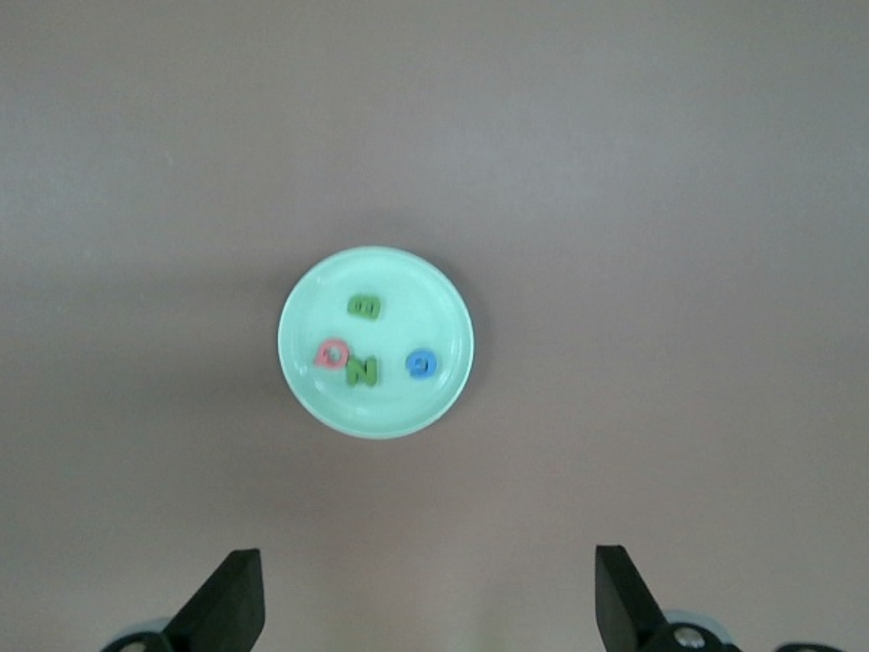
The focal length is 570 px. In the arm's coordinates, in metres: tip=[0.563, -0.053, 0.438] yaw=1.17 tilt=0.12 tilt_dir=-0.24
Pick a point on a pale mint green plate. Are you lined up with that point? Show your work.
Pale mint green plate: at (421, 306)
Going straight down, the gripper lands at: (443, 312)
Gap right in the picture ≈ -0.023 m
Gap up in the picture ≈ 0.008 m
Picture right, in the arm's axes = (cos(yaw), sin(yaw)) = (cos(1.17), sin(1.17)) = (0.390, 0.921)
Picture up, in the arm's axes = (-sin(yaw), cos(yaw)) = (-0.921, 0.390)
Move = gap right * picture right + gap up * picture up = -0.023 * (0.390, 0.921) + 0.008 * (-0.921, 0.390) = (-0.016, -0.018) m
Target = tip + move = (0.563, -0.053) + (-0.016, -0.018) = (0.547, -0.071) m
Length of the move = sqrt((-0.016)^2 + (-0.018)^2) = 0.024 m
Lined up (within 0.02 m)? 0.024 >= 0.02, so no
